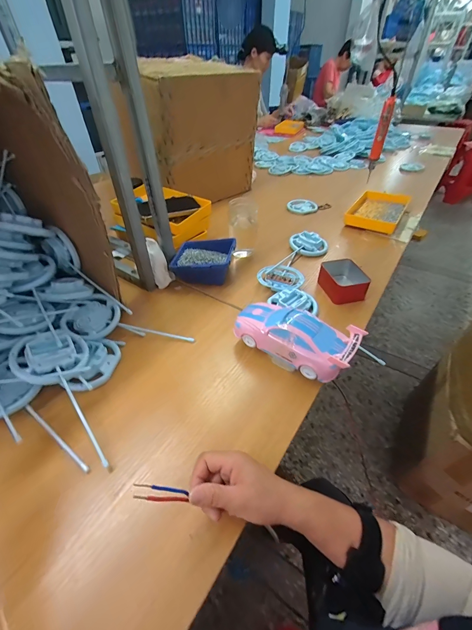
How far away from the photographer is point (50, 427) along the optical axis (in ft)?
1.356

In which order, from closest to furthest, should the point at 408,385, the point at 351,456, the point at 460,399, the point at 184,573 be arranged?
the point at 184,573
the point at 460,399
the point at 351,456
the point at 408,385

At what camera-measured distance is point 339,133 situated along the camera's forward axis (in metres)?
1.329

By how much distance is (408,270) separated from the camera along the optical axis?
5.310 ft

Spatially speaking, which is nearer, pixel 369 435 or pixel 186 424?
pixel 186 424

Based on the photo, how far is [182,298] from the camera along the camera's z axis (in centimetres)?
63.9

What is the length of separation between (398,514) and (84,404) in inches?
42.89

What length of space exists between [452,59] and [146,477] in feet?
7.714

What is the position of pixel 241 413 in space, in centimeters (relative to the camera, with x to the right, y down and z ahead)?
(0.8, 15.4, 44.0)

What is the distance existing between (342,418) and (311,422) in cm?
13.7

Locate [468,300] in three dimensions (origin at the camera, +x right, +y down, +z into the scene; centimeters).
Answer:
(116.5, -7.1, 140.4)

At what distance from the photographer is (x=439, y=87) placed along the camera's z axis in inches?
63.94

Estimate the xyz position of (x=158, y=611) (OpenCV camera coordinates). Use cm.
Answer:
(-7.8, 30.1, 28.4)

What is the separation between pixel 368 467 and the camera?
1.053 metres

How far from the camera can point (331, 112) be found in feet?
5.398

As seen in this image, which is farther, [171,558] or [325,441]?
[325,441]

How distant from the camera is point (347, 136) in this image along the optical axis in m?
1.313

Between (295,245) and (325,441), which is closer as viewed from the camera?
(295,245)

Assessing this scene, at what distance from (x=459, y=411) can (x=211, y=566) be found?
2.419ft

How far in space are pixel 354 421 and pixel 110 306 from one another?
1.080 m

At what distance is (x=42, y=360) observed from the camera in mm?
428

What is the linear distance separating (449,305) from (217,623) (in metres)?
1.616

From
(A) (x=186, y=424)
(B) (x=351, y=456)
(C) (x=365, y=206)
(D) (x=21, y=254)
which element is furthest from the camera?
(B) (x=351, y=456)
